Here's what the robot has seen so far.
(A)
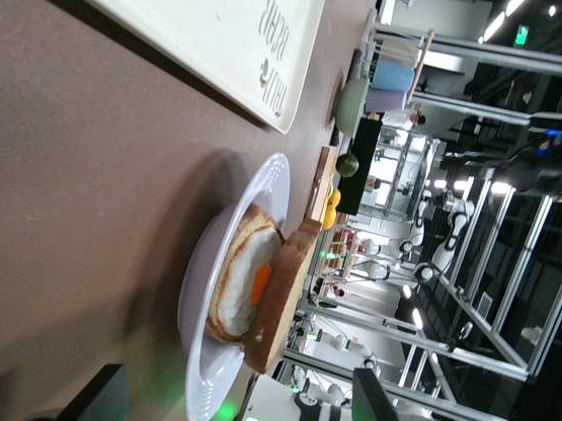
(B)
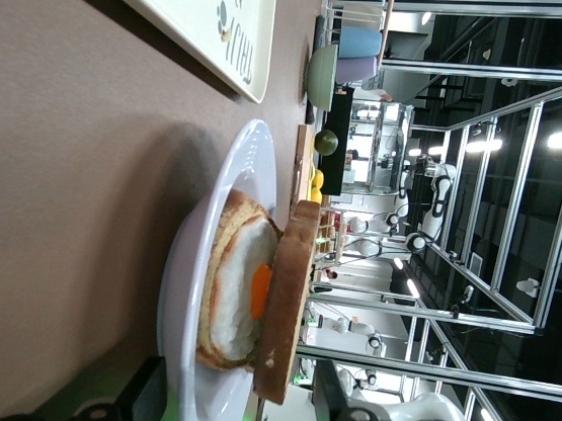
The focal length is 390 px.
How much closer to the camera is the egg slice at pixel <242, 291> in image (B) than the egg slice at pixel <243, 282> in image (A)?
0.064 metres

